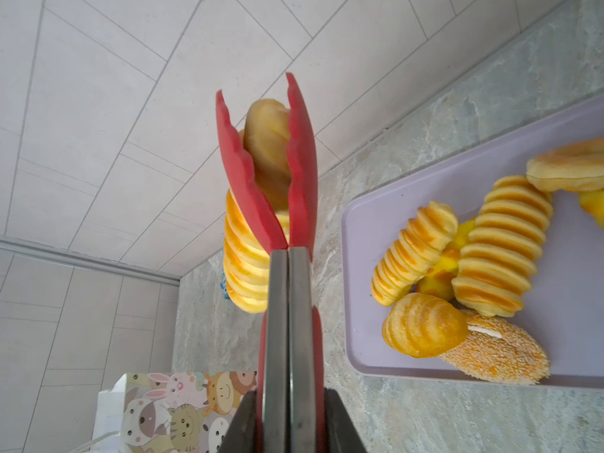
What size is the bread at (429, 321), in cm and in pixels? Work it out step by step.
Actual size ~ 6.9 cm
Opposite edges: (409, 355), (442, 300)
Size in pixels = sqrt((442 - 409)**2 + (355 - 300)**2) = 64 px
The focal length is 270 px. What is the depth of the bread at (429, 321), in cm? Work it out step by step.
Distance from the camera = focal length * actual size / size in pixels = 270 * 6.9 / 64 = 29.1 cm
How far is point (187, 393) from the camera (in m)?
0.367
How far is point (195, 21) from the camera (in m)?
0.347
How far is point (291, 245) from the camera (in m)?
0.107
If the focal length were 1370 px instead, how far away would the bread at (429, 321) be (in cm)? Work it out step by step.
Distance from the camera = focal length * actual size / size in pixels = 1370 * 6.9 / 64 = 147.7 cm
